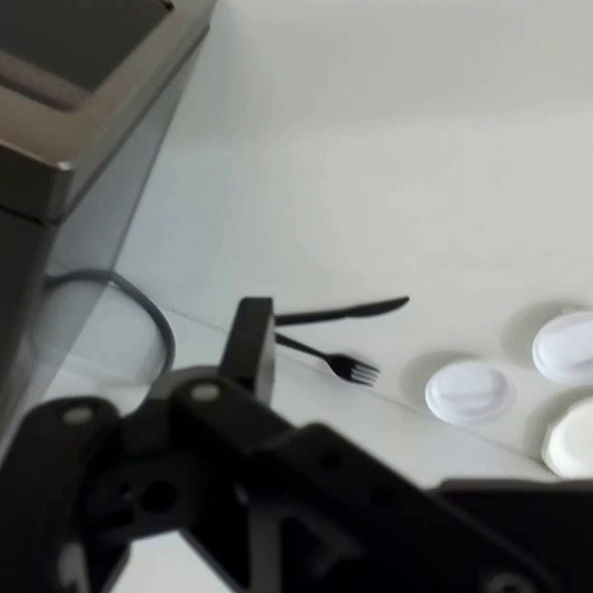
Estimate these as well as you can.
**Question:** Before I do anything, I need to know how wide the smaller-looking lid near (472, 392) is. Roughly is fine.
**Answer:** Approximately 4 inches.

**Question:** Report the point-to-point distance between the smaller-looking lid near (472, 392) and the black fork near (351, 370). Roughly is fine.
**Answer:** Approximately 5 inches.

